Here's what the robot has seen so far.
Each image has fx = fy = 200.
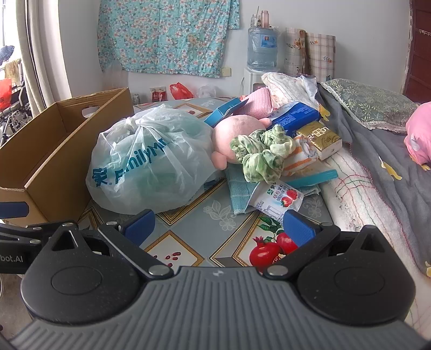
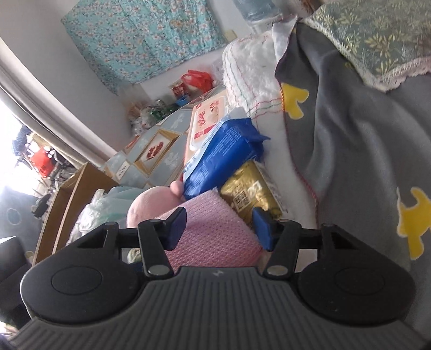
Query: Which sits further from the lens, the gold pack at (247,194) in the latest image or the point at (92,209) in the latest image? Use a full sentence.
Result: Depth comparison of the point at (92,209) in the latest image and the gold pack at (247,194) in the latest image: the farther is the point at (92,209) in the latest image.
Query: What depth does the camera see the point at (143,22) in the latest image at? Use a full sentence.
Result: The camera depth at the point at (143,22) in the latest image is 129.7 cm.
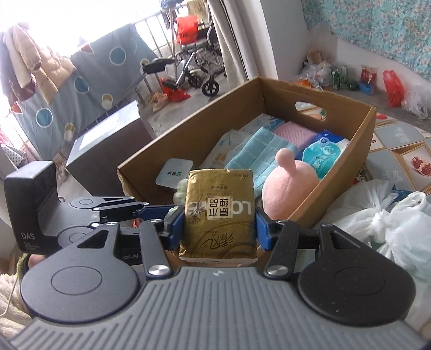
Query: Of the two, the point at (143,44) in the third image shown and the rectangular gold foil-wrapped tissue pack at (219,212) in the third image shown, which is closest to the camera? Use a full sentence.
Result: Comparing the point at (143,44) in the third image shown with the rectangular gold foil-wrapped tissue pack at (219,212) in the third image shown, the nearer to the camera is the rectangular gold foil-wrapped tissue pack at (219,212) in the third image shown.
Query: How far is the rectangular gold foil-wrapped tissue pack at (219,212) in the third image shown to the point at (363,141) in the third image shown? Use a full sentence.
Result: The direct distance between the rectangular gold foil-wrapped tissue pack at (219,212) in the third image shown and the point at (363,141) in the third image shown works out to 26.9 cm.
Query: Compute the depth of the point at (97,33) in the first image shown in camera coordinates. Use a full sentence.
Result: From where the picture was taken, the point at (97,33) in the first image shown is about 144.3 cm away.
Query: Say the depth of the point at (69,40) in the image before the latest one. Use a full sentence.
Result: The depth of the point at (69,40) in the image before the latest one is 133.3 cm.
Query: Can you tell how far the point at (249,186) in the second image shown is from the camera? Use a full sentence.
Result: In camera coordinates, the point at (249,186) in the second image shown has a depth of 19.0 cm.
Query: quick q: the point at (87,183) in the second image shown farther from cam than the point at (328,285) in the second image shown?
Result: yes
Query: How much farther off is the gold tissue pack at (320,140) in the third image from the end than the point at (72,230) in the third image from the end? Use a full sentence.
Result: Relative to the point at (72,230) in the third image from the end, the gold tissue pack at (320,140) in the third image from the end is further back by 24.2 cm.
